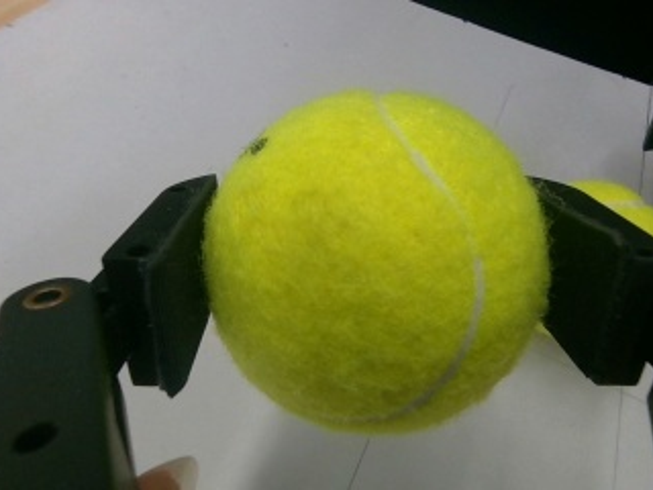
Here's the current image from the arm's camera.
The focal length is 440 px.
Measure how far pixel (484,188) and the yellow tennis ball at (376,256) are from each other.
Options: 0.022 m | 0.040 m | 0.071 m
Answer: 0.022 m
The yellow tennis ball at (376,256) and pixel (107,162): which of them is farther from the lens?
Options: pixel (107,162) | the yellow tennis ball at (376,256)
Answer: pixel (107,162)
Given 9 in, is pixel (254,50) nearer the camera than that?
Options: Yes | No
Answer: No
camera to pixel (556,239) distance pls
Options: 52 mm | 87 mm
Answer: 87 mm
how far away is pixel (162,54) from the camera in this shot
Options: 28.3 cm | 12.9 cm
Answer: 28.3 cm
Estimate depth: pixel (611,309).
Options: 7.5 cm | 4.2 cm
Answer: 7.5 cm
